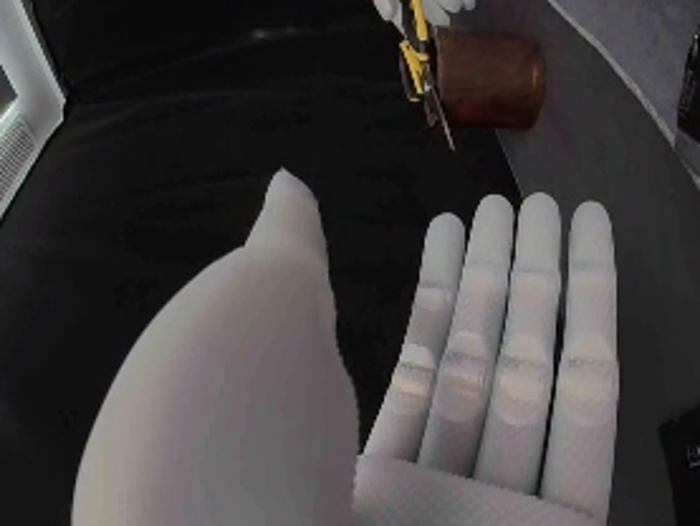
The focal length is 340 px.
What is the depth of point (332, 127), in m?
0.978
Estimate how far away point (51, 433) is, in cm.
63.4
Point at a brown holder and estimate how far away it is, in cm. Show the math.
Location: (486, 79)
Opposite edges: (490, 34), (490, 127)
Span in the image = 127 − 34 = 93 px
Actual span ≈ 7.6 cm
Depth = focal length × actual span / span in the image = 340 × 7.6 / 93 = 27.8 cm
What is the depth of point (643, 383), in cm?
17.5
